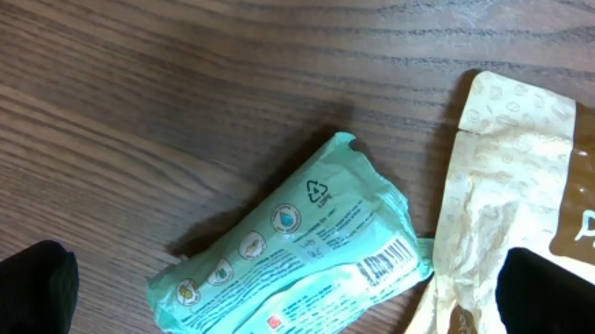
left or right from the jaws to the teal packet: Right.
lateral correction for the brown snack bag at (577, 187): Right.
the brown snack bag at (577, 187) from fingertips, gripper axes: Right by 0.117 m, down by 0.031 m and forward by 0.072 m.
